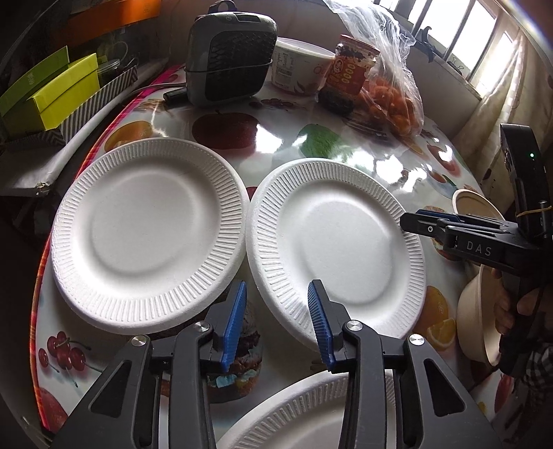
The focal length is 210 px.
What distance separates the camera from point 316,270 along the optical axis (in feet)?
0.488

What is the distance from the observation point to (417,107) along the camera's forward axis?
0.288 m

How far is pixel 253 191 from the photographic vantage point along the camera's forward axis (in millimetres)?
181

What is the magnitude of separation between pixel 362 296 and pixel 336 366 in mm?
97

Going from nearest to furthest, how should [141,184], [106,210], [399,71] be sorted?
[106,210]
[141,184]
[399,71]

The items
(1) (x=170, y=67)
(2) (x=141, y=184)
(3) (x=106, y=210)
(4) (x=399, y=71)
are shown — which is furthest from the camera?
(1) (x=170, y=67)

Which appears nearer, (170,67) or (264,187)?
(264,187)

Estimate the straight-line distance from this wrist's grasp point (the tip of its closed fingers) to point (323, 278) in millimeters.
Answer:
39

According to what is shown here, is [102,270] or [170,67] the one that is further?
[170,67]

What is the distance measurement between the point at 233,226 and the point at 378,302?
0.421 feet

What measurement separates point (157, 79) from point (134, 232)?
0.357m

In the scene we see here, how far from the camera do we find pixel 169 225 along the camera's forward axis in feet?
0.482

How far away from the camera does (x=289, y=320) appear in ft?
0.374

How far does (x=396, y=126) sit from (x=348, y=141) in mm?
147

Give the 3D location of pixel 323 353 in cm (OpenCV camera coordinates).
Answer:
(1.9, 4.8, 7.3)

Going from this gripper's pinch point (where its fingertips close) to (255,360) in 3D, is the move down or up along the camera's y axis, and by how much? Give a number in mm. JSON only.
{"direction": "down", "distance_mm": 49}

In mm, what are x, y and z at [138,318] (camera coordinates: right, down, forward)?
(-80, 52, 99)

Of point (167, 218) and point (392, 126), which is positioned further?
point (392, 126)

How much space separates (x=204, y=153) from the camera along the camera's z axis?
0.579 ft

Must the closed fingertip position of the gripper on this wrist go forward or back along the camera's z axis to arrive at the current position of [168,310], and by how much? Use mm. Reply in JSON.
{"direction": "back", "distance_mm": 23}

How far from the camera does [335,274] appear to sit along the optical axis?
0.151m

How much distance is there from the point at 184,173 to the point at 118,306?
0.123 metres

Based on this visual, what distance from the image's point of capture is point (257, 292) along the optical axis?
141mm

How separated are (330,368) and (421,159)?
38.1 centimetres

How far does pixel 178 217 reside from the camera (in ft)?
0.499

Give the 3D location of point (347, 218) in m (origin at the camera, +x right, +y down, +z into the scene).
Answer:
(0.065, -0.012, 0.182)

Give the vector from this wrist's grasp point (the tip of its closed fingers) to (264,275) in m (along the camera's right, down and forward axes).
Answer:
(-0.006, -0.009, -0.007)
